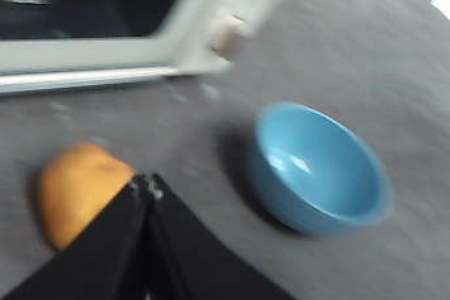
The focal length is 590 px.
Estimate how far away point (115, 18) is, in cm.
45.4
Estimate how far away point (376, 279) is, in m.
0.495
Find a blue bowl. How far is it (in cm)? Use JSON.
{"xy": [321, 181], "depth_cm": 53.1}
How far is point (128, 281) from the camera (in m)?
0.097
